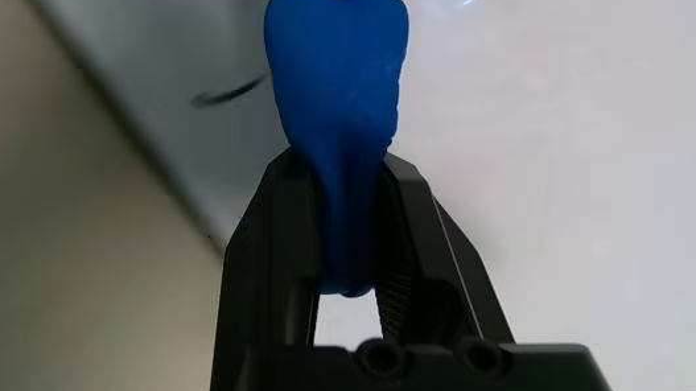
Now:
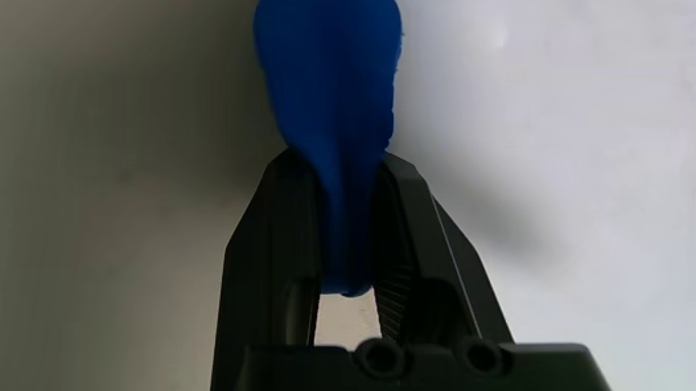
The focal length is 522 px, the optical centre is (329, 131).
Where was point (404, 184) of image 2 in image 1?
on the gripper
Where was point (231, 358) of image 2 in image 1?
on the gripper
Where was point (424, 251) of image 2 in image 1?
on the gripper
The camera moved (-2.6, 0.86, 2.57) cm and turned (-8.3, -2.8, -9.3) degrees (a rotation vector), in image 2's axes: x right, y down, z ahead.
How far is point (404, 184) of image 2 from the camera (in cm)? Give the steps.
Match in image 1: it moves with the camera, so can't triangulate
Depth ≈ 10.9 cm
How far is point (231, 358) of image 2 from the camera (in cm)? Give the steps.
Match in image 1: it moves with the camera, so can't triangulate
Depth ≈ 7.3 cm
